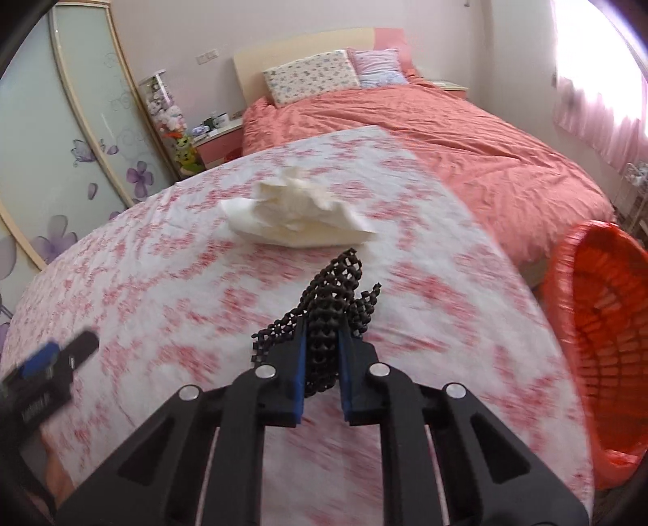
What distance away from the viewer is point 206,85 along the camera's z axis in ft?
4.962

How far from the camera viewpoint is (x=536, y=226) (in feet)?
1.478

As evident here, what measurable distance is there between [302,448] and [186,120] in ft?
7.856

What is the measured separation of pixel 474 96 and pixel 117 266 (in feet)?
10.642

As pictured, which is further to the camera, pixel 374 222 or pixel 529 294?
pixel 374 222

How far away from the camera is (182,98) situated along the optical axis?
1.517m

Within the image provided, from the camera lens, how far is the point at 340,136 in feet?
1.041

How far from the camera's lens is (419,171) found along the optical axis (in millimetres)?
230

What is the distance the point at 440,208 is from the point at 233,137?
182.6 cm

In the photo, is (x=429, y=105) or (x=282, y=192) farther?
(x=429, y=105)

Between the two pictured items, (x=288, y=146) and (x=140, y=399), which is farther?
(x=288, y=146)

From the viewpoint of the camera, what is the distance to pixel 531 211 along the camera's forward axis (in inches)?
18.80

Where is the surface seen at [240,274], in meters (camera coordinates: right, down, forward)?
(-0.062, 0.008, 0.181)

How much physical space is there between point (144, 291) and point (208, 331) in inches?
4.03

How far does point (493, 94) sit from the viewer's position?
1.815 metres

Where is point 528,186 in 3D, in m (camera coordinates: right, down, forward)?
(0.626, -0.238, 0.539)

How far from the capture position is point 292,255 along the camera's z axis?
0.183 metres

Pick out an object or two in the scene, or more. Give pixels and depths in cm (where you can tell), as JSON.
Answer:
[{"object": "black foam mesh scrap", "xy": [336, 300]}, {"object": "floral-clothed counter", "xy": [170, 283], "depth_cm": 19.0}, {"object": "orange woven bin", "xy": [600, 344]}, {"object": "crumpled cream paper wad", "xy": [296, 219], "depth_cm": 17.1}]
